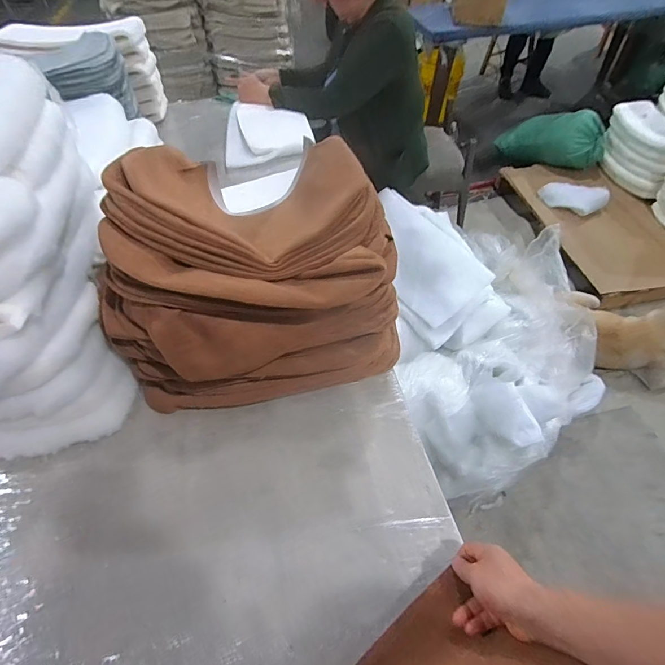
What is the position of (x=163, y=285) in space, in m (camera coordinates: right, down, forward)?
(-0.235, -0.065, 0.573)

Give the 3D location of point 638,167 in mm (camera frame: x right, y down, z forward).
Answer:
(1530, -826, 2052)

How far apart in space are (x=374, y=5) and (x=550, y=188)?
4.338ft

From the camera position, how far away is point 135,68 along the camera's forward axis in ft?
4.320

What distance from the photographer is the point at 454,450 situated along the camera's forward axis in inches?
45.10

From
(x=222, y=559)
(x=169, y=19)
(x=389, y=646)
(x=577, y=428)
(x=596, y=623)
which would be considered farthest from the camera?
(x=169, y=19)

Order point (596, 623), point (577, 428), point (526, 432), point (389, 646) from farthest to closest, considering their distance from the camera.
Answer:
point (577, 428) → point (526, 432) → point (389, 646) → point (596, 623)

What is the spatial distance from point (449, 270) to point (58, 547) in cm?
116.5

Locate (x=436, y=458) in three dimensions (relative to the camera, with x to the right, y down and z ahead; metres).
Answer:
(0.292, 0.353, 1.148)

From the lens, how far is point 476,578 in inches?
19.56

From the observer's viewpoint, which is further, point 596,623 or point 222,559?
point 222,559

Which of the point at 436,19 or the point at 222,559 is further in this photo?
the point at 436,19

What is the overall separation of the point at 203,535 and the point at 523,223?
216.6 centimetres

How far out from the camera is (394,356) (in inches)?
33.26

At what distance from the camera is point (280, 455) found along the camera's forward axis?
2.337ft

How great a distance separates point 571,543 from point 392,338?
96.0 cm

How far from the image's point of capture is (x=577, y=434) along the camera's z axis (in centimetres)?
146.5

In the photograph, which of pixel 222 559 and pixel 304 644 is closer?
pixel 304 644

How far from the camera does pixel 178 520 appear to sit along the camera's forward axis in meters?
0.657

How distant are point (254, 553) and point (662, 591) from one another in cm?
124.4

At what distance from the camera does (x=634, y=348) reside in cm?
152.7

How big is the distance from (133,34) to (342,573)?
1616mm

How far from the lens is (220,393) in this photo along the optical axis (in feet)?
2.449
